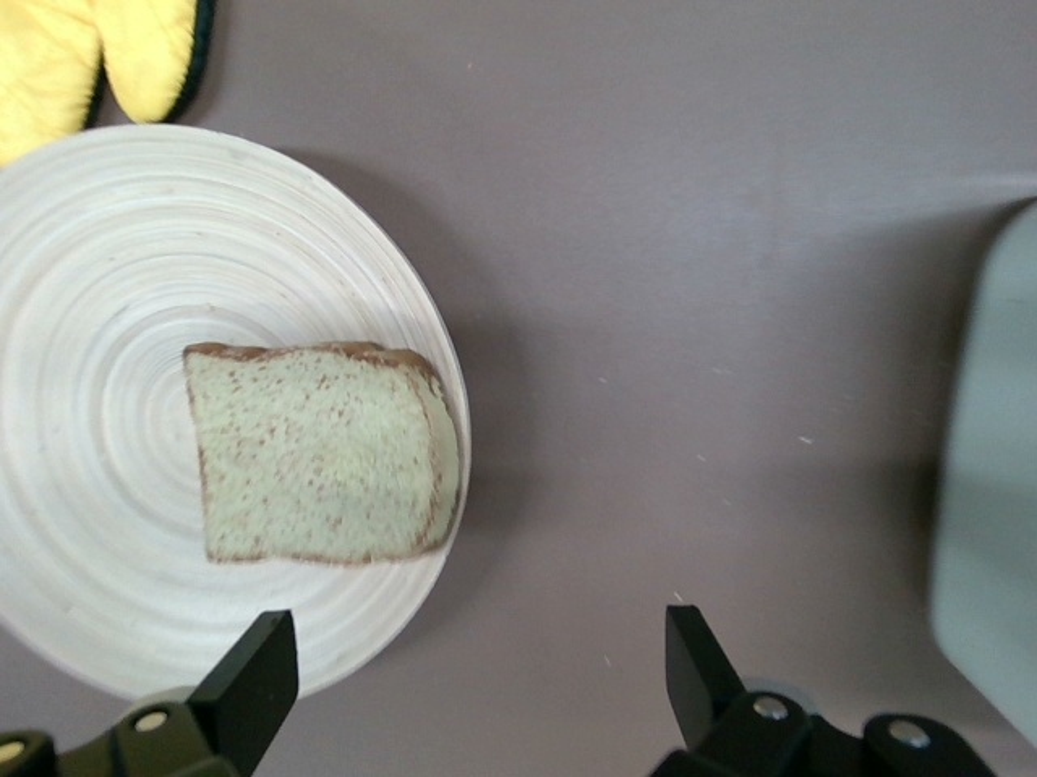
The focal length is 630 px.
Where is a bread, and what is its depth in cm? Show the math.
Location: (329, 454)
Edge pixels: (321, 345), (321, 562)
Size in the image = 562 − 345 = 217 px
Real size ≈ 11.2 cm
Distance = focal length × real size / size in the image = 630 × 11.2 / 217 = 32.5 cm
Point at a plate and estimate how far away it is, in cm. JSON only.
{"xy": [153, 242], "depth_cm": 32.2}
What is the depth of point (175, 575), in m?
0.36
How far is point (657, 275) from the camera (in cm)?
31.9
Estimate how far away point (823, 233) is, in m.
0.31
